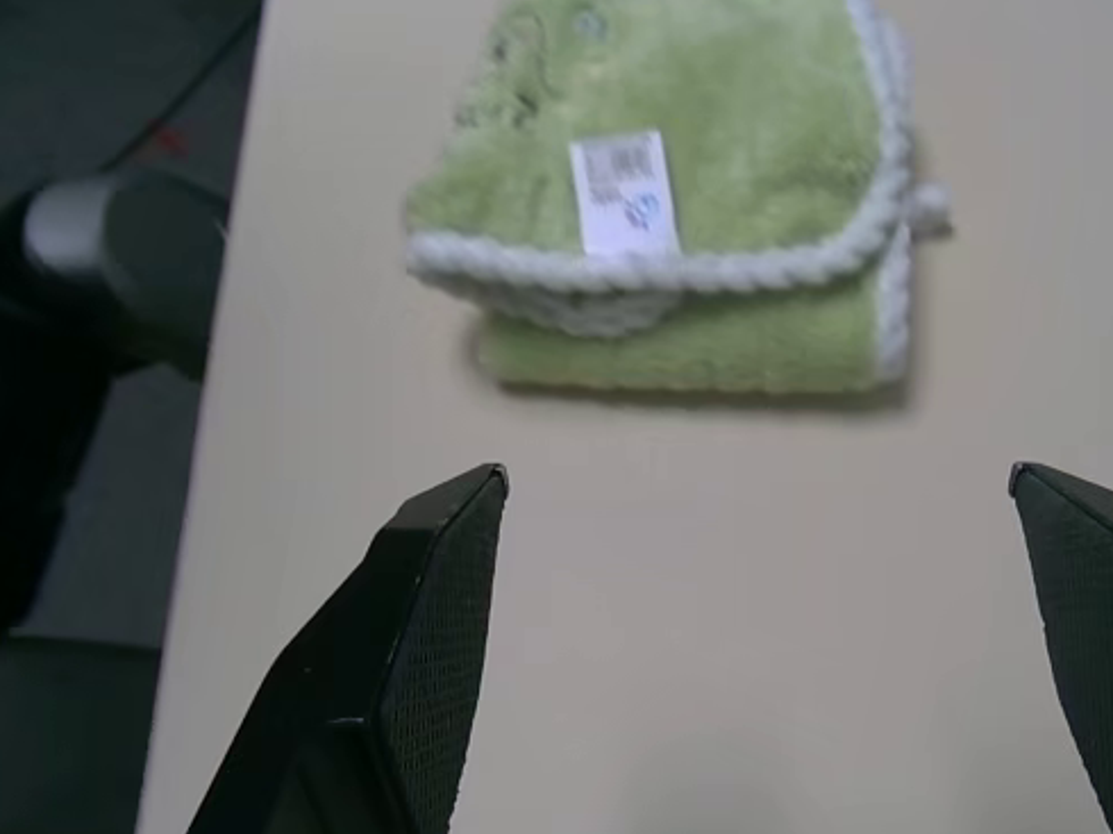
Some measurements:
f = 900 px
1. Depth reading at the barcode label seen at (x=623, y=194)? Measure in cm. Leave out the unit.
25.4
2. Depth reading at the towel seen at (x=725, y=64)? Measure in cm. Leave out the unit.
27.9
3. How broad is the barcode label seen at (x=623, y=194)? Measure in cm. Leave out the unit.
2.6
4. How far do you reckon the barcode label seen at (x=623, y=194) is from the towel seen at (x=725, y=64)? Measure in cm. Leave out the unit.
6.2
